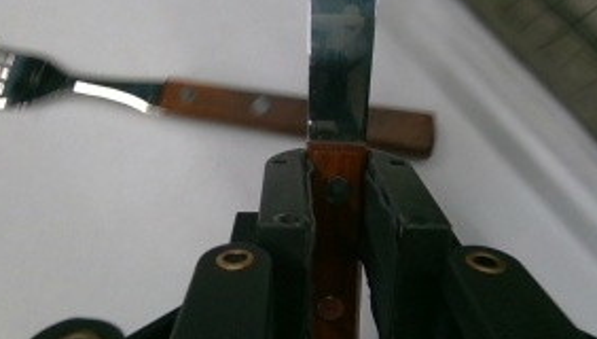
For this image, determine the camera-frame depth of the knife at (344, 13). approximately 8.4 cm
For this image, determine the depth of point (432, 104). approximately 17.0 cm
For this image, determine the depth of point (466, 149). approximately 16.5 cm
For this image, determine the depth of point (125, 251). approximately 15.6 cm
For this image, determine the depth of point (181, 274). approximately 15.4 cm
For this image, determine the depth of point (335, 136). approximately 9.3 cm
